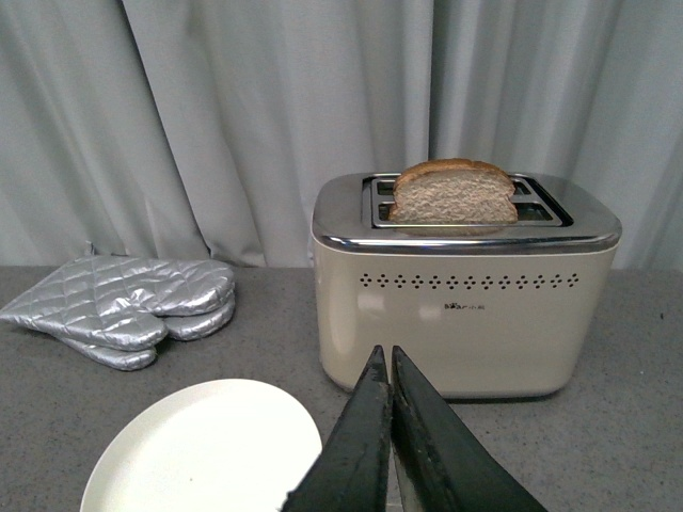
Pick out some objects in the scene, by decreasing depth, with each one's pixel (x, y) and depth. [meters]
gray curtain: [168, 128], 0.516 m
silver oven mitt: [113, 310], 0.497 m
white plate: [228, 445], 0.378 m
cream toaster: [482, 310], 0.346 m
bread slice: [449, 191], 0.336 m

